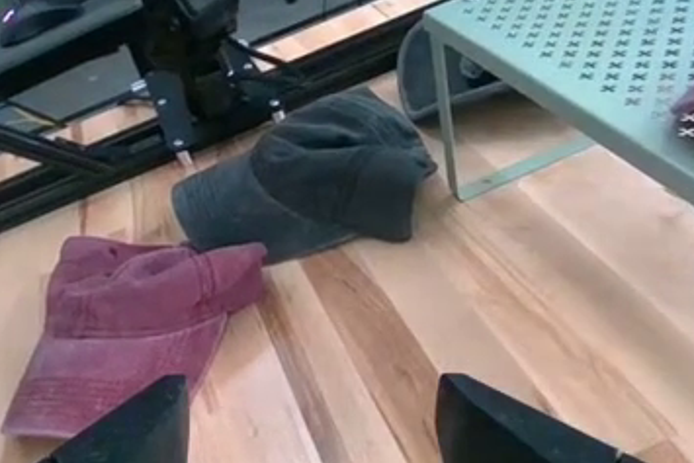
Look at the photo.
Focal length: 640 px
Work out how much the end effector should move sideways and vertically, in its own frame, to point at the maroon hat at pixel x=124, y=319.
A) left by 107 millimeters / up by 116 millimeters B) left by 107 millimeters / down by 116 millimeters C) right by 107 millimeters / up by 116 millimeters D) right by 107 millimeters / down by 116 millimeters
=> B
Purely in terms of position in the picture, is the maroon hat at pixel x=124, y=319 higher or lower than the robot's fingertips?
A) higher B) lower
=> A
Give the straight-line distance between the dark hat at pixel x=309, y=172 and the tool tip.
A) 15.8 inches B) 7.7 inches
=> A
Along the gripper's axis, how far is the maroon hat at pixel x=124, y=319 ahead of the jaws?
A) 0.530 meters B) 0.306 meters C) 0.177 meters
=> B
